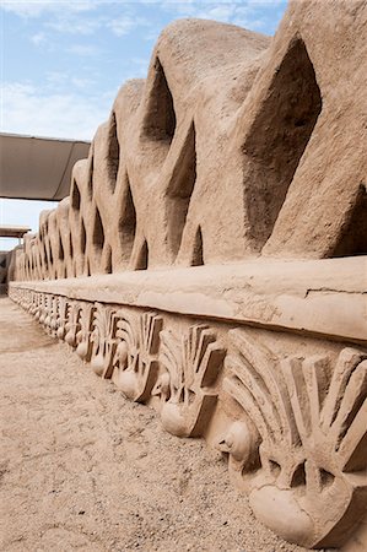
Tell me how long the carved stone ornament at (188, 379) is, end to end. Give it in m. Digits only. 0.36
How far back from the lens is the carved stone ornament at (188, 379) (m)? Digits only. 2.22
